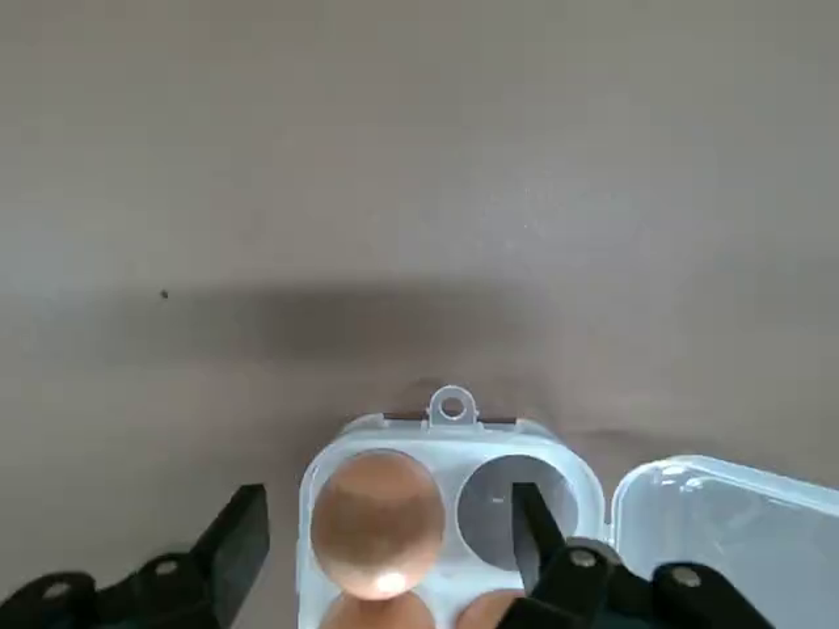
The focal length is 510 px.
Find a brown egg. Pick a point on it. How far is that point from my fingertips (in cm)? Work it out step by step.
Where the fingertips would meet: at (393, 494), depth ≈ 15.6 cm
Brown egg: at (382, 506), depth ≈ 15.6 cm
Ahead = object depth − fingertip depth = 15.6 − 15.6 = 0.0 cm
Right of the fingertips ≈ -0.3 cm
Down from the fingertips ≈ 0.4 cm
Distance = √(ahead² + right² + down²) = √(0.0² + (-0.3)² + 0.4²) = 0.5 cm
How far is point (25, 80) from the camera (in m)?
0.20
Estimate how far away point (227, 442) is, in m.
0.20
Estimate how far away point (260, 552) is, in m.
0.14
